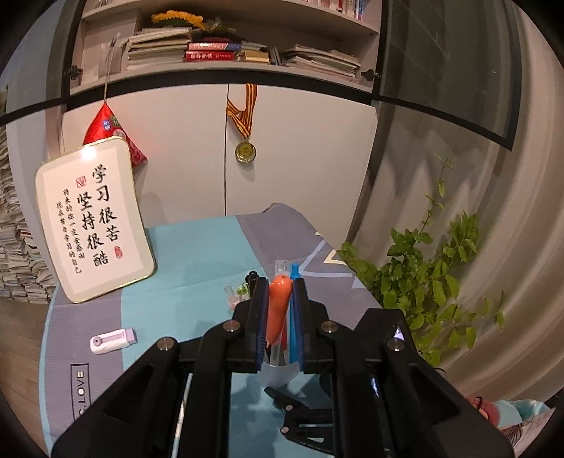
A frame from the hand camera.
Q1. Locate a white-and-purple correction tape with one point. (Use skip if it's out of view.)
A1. column 113, row 340

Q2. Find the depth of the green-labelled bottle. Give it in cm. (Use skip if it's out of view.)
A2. skip

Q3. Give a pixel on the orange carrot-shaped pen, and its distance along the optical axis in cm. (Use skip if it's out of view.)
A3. column 279, row 307, 12 cm

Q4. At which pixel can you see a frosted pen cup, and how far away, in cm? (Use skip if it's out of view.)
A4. column 277, row 373, 16 cm

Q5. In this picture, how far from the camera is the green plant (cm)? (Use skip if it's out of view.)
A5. 53 cm.

